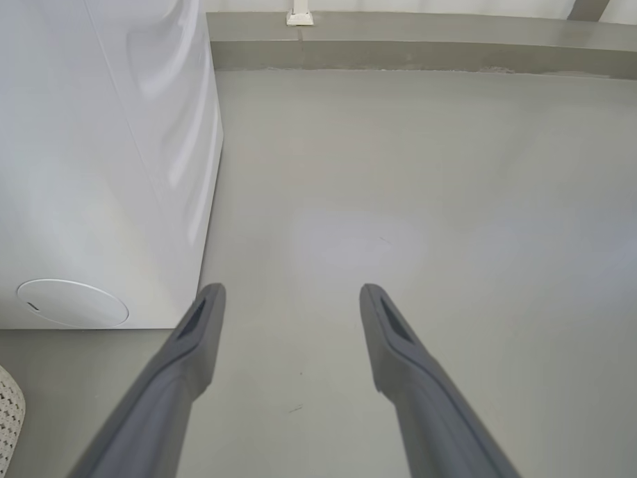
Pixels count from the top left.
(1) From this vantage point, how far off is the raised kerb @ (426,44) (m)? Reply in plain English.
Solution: The distance between the camera and the raised kerb @ (426,44) comes out to 0.853 m.
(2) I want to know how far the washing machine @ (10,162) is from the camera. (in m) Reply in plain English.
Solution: The picture puts the washing machine @ (10,162) at a depth of 0.192 m.
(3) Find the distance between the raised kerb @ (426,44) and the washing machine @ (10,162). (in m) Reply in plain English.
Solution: The estimated distance from the washing machine @ (10,162) to the raised kerb @ (426,44) is 0.911 m.
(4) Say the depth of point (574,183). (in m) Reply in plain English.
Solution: Point (574,183) has a depth from the camera of 0.635 m.
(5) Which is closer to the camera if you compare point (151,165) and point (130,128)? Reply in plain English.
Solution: Depth-wise, of point (151,165) and point (130,128), the nearer is point (130,128).
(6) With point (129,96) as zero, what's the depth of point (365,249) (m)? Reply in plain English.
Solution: The depth gap between point (129,96) and the farther point (365,249) is 0.281 m.
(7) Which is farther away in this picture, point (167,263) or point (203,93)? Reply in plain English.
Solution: Comparing point (203,93) and point (167,263), the more distant object is point (203,93).
